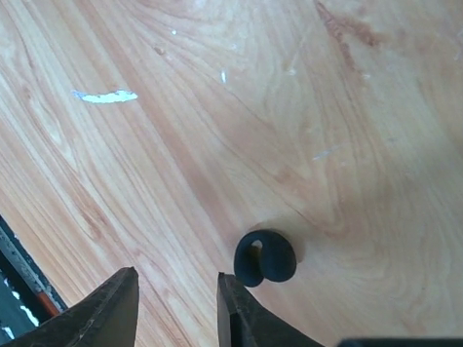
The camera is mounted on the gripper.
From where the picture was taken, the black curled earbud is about 169 mm away.
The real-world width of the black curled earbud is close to 25 mm.
